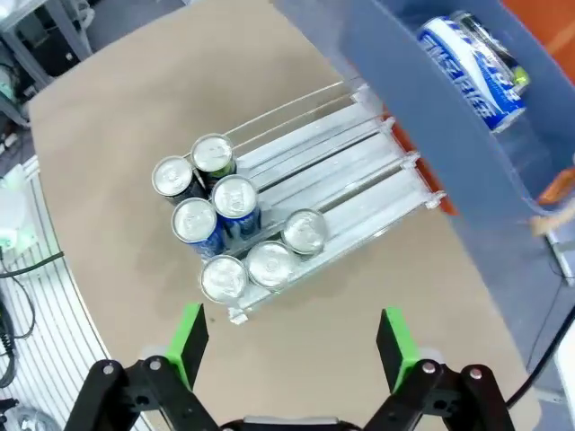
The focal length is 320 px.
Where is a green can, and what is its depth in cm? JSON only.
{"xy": [212, 150], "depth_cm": 38.7}
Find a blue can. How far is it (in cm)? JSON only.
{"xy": [482, 83], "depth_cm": 25.8}
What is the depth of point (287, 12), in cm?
169.8
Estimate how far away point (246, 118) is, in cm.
53.7
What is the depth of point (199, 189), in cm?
41.1
